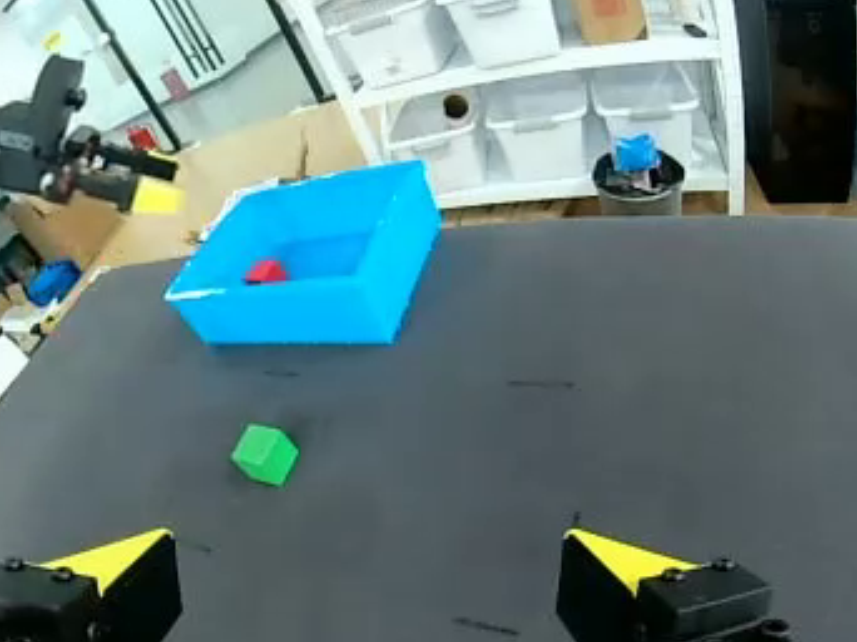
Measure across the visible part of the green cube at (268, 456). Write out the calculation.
Physical size ≈ 4.3 cm
Edges: (239, 441), (292, 468)
Size in pixels = √((292 - 239)² + (468 - 441)²) = 59 px
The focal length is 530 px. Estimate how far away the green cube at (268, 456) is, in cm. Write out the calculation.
Depth = focal length × physical size / size in pixels = 530 × 4.3 / 59 = 38.6 cm
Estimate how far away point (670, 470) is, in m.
0.262
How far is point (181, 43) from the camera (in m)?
3.306
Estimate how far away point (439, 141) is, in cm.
149.9
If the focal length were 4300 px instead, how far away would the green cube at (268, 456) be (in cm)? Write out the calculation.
Depth = focal length × physical size / size in pixels = 4300 × 4.3 / 59 = 313.4 cm
